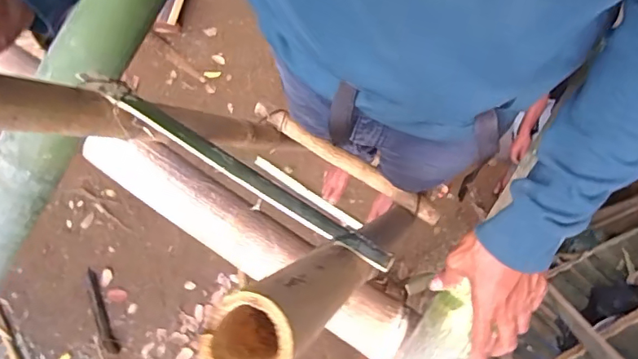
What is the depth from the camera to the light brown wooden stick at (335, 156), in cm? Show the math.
Opposite edges: (255, 105), (438, 221)
Physical span parallel to the image plane: about 39.9 cm
Span in pixels = sqrt((438 - 255)^2 + (221 - 105)^2) = 217 px
Focal length: about 500 px
Distance = focal length * physical span / span in pixels = 500 * 39.9 / 217 = 91.9 cm
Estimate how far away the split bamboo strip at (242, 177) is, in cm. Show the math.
Opposite edges: (114, 94), (392, 264)
Physical span parallel to the image plane: about 30.0 cm
Span in pixels = sqrt((392 - 114)^2 + (264 - 94)^2) = 326 px
Distance = focal length * physical span / span in pixels = 500 * 30.0 / 326 = 46.0 cm
